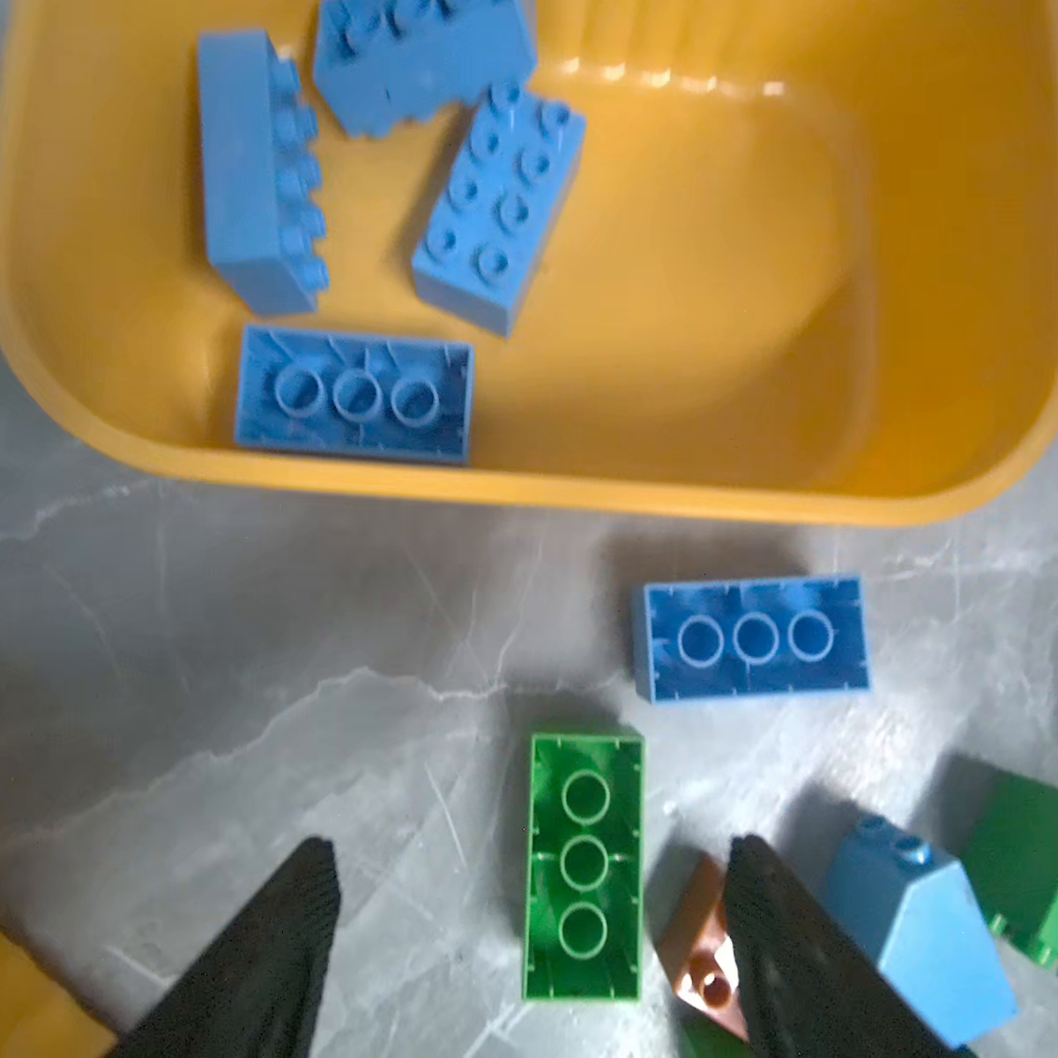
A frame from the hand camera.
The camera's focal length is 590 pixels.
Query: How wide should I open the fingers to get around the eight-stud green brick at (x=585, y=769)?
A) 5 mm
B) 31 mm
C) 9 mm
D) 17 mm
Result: B
